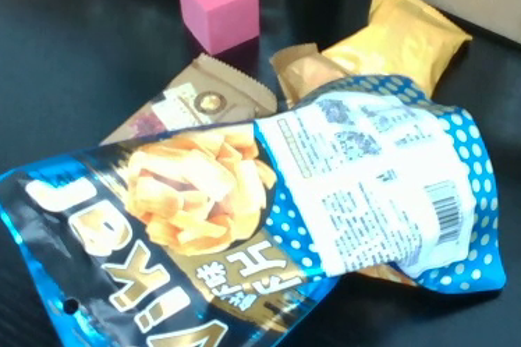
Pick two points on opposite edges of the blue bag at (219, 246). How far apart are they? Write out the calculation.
Real size ≈ 23.1 cm
Opposite edges: (55, 327), (474, 122)
Size in pixels = √((474 - 55)² + (327 - 122)²) = 466 px
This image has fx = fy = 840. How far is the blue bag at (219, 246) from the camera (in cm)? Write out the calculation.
Depth = focal length × real size / size in pixels = 840 × 23.1 / 466 = 41.6 cm
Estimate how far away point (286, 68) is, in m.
0.499
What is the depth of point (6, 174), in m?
0.409
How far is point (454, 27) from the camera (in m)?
0.548
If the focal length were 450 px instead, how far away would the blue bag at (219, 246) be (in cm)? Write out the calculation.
Depth = focal length × real size / size in pixels = 450 × 23.1 / 466 = 22.3 cm
